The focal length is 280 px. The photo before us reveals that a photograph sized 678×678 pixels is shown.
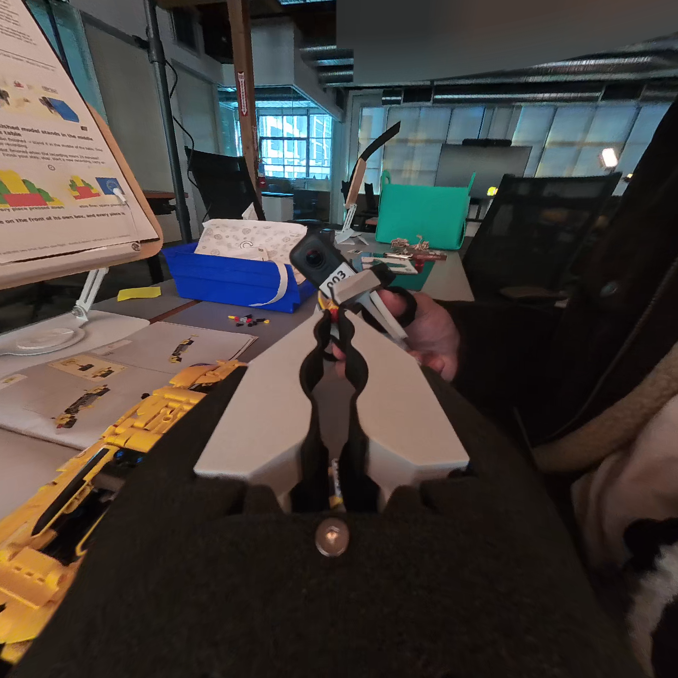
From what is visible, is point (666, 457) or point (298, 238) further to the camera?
point (298, 238)

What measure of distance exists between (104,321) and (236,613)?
60.5 cm

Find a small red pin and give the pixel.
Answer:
(333, 313)

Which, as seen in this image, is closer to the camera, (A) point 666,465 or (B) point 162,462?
(B) point 162,462

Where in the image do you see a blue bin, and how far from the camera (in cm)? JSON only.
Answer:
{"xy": [235, 279], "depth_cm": 55.8}

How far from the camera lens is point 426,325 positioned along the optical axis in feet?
0.860

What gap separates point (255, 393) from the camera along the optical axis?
8.5 cm

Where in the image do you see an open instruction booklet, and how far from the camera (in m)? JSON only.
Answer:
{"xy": [128, 359], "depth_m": 0.390}

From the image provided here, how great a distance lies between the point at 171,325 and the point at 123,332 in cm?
7.0

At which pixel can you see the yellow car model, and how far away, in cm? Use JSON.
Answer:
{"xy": [147, 422], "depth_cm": 21.1}

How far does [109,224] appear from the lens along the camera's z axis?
40.6 cm

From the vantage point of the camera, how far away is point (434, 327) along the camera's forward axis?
26.4 centimetres

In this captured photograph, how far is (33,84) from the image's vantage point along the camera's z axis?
358 mm

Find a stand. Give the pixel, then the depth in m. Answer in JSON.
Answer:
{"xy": [69, 266], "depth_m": 0.348}

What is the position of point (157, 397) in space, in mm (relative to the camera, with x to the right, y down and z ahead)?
(-149, 48, 234)

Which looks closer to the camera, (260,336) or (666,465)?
(666,465)

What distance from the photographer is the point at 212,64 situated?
460.6cm

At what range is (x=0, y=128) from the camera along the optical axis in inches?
12.70

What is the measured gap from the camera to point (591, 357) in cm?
24.2

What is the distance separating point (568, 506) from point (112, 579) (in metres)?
0.319

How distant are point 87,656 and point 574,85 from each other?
7583mm

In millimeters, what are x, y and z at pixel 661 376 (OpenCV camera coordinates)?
(222, 26, 195)
